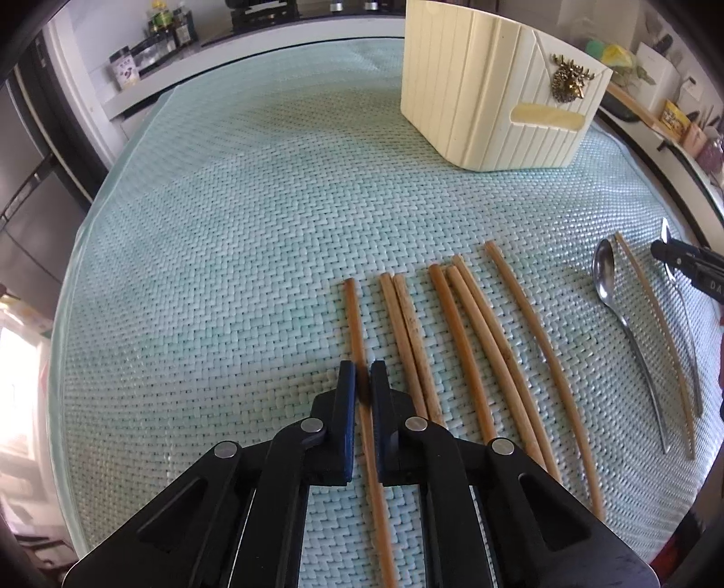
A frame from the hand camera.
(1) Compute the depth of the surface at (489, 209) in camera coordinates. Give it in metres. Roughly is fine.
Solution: 0.17m
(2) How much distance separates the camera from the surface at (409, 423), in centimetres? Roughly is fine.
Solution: 8cm
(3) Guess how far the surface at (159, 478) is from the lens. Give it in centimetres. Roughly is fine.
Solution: 10cm
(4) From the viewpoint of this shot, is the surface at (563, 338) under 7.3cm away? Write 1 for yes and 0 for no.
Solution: 0
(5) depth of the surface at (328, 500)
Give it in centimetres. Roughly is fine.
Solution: 10cm
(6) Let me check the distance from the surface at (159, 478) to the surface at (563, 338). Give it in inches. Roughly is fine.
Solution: 9in
